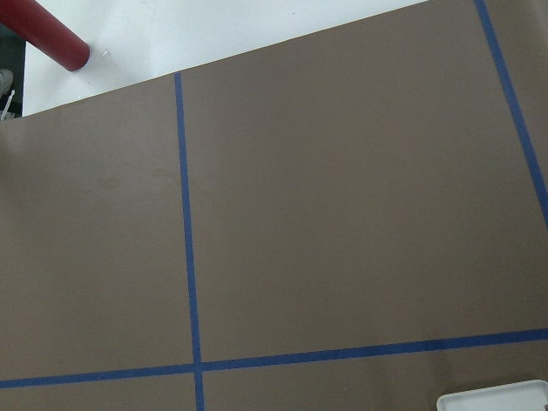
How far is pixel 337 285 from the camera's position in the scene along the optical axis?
45.1cm

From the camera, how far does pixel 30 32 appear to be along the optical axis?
66.6 cm

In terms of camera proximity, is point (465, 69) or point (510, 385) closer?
point (510, 385)

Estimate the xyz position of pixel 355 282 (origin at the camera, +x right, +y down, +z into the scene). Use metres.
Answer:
(0.090, 0.085, 0.447)

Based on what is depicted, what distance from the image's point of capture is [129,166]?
563 millimetres

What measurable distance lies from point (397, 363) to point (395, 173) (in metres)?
0.205

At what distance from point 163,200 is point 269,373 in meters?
0.254

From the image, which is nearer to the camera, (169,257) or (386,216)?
(386,216)

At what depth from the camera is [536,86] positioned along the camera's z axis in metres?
0.444

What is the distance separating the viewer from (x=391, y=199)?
0.457 m

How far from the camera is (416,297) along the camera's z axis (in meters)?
0.427

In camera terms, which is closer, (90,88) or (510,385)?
(510,385)

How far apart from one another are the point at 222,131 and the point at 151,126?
110mm

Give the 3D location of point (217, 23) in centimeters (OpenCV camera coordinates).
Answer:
(-9.7, -31.4, 69.8)

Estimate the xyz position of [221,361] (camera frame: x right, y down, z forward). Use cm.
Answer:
(-6.0, 18.0, 46.6)

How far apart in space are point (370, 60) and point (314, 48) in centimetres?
7.6

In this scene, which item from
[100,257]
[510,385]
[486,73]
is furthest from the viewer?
[100,257]

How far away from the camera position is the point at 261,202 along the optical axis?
19.63 inches

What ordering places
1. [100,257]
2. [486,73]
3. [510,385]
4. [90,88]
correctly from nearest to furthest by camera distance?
1. [510,385]
2. [486,73]
3. [100,257]
4. [90,88]

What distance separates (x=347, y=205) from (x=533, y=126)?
21.5cm

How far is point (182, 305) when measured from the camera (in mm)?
495

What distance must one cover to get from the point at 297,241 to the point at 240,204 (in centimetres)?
8.8

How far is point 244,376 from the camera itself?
456 millimetres
